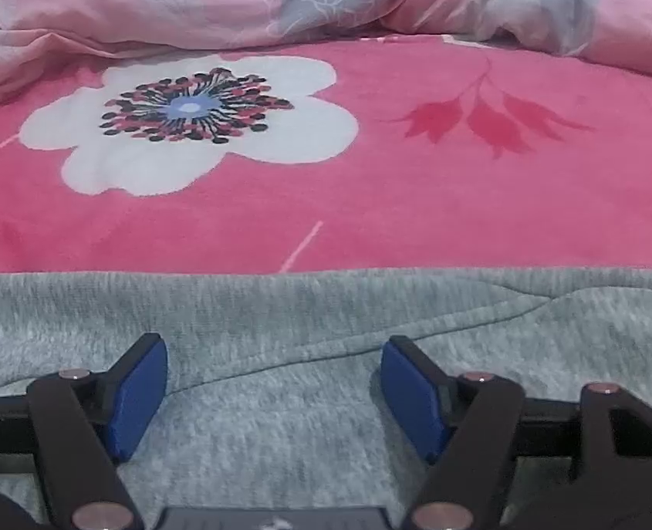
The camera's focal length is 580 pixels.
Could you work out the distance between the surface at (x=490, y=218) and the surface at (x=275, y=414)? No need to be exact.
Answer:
Around 7 inches, point to point.
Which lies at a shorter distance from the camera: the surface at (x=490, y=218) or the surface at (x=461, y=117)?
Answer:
Pretty sure it's the surface at (x=490, y=218).
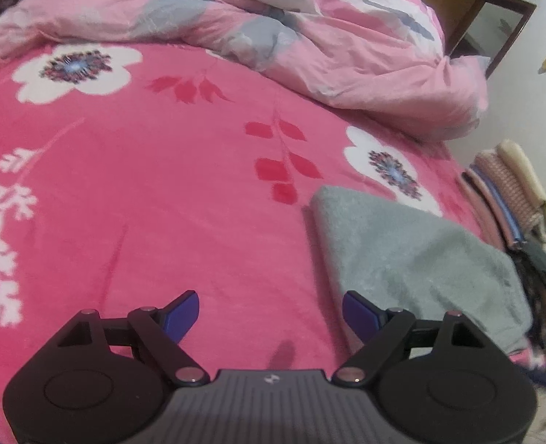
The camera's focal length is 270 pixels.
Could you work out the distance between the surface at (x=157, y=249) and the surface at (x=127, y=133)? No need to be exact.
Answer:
Around 6 inches, point to point.
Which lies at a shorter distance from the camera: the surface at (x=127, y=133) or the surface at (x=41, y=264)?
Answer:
Pretty sure it's the surface at (x=41, y=264).
